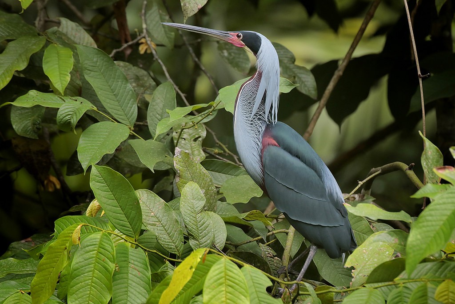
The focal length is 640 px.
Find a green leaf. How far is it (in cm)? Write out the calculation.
Position in the image: (109, 83)
Endpoints: (83, 45), (133, 125)
Apparent size = √((133 - 83)² + (125 - 45)²) = 94 px
Physical size ≈ 18.3 cm
Depth = focal length · physical size / apparent size = 640 · 18.3 / 94 = 124.6 cm
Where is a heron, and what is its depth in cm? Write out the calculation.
Position in the image: (283, 153)
Endpoints: (223, 31), (336, 257)
Apparent size = √((336 - 223)² + (257 - 31)²) = 253 px
Physical size ≈ 43.4 cm
Depth = focal length · physical size / apparent size = 640 · 43.4 / 253 = 109.8 cm
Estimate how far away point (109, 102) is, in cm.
123.8
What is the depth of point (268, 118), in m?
1.13
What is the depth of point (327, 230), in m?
1.07
